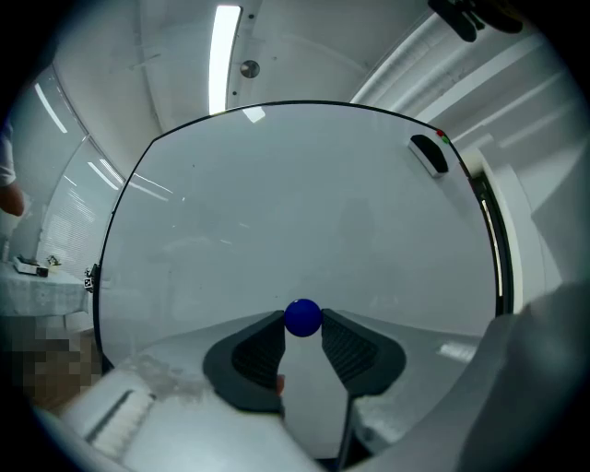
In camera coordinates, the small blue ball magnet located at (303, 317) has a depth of 100 millimeters.
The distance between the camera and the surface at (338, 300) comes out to 171 millimeters.
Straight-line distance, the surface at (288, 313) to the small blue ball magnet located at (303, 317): 13 millimeters.
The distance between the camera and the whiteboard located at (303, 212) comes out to 209 millimeters.
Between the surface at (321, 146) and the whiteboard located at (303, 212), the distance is 158 millimeters.
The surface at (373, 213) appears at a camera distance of 203 millimeters.
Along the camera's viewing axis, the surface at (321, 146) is 250 millimeters out.
